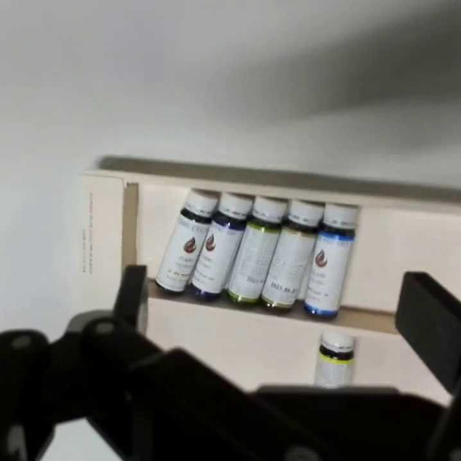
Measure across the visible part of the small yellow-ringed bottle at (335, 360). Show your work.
Physical size ≈ 2.5 cm
Edges: (317, 358), (353, 363)
Apparent size = √((353 − 317)² + (363 − 358)²) = 36 px
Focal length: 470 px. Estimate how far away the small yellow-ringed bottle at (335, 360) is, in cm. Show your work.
Distance from the camera = focal length × physical size / apparent size = 470 × 2.5 / 36 = 32.6 cm
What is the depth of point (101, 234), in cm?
34.8
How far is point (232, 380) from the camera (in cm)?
37.5
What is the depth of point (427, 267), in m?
0.320
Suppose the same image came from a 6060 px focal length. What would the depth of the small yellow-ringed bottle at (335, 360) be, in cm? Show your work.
Distance from the camera = focal length × physical size / apparent size = 6060 × 2.5 / 36 = 420.8 cm
